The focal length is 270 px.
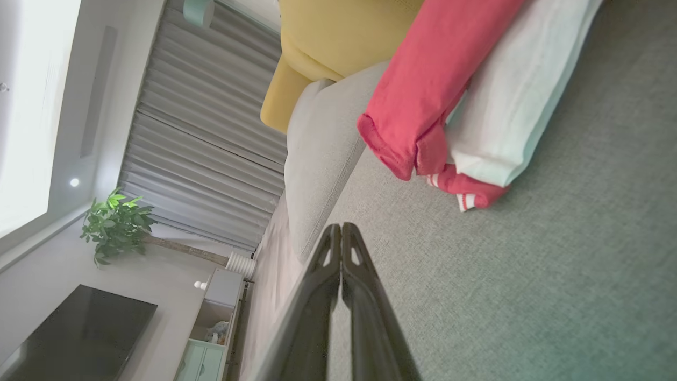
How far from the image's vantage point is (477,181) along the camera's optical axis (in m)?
0.153

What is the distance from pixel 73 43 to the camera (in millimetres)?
2332

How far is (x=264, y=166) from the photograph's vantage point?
3.731 m

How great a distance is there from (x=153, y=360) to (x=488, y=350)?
290.8 centimetres

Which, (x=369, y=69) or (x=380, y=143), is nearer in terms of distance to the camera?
(x=380, y=143)

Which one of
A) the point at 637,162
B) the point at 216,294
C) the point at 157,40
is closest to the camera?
the point at 637,162

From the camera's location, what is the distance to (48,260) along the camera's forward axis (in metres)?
2.436

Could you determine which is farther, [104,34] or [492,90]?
[104,34]

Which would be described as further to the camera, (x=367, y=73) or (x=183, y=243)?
(x=183, y=243)

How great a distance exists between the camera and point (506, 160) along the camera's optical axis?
5.57 inches

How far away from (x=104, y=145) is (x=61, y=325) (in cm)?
219.7

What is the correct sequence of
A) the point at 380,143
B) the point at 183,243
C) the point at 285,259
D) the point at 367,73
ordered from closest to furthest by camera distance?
the point at 380,143
the point at 367,73
the point at 285,259
the point at 183,243

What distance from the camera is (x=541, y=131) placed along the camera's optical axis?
0.134m

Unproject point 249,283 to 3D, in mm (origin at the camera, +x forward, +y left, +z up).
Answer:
(3305, 1141, -1193)

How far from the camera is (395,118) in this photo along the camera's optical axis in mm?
200

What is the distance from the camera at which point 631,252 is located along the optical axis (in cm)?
9.4

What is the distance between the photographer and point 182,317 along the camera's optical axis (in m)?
2.576

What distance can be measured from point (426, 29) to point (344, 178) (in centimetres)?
40.9

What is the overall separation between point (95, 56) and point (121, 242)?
76.24 inches

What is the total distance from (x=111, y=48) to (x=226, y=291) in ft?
9.408

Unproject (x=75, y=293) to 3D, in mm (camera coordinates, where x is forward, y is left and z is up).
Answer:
(2226, 2374, -921)

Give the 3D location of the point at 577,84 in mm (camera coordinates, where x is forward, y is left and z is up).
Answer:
(139, -127, 56)

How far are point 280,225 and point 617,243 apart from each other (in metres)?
2.966
